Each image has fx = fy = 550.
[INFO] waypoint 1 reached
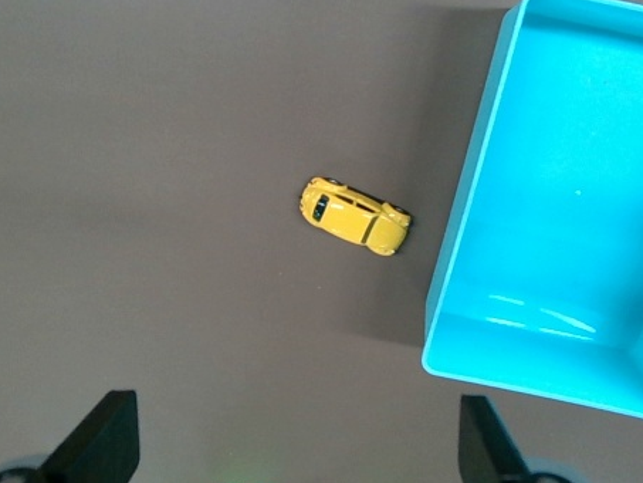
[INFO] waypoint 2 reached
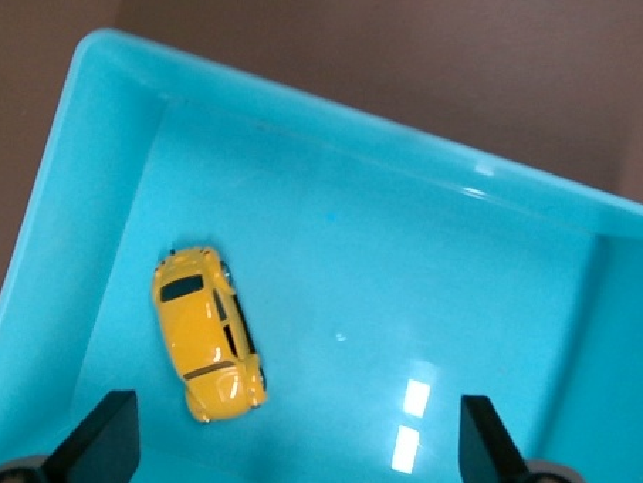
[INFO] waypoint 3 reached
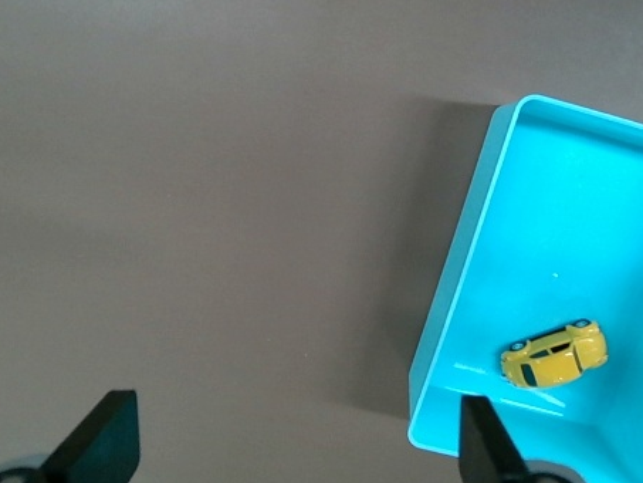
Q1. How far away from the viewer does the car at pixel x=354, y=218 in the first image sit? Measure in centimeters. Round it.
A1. About 51 centimetres

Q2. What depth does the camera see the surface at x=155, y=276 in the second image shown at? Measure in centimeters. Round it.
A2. About 33 centimetres

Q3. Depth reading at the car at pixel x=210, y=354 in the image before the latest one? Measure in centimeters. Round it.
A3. About 32 centimetres

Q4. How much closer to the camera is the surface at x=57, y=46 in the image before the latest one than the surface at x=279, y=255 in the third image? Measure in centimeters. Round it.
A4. 22 centimetres

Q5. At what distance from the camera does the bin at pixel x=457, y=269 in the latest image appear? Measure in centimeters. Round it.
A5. About 46 centimetres

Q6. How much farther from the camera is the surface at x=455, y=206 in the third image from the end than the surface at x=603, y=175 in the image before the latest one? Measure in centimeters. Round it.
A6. 17 centimetres

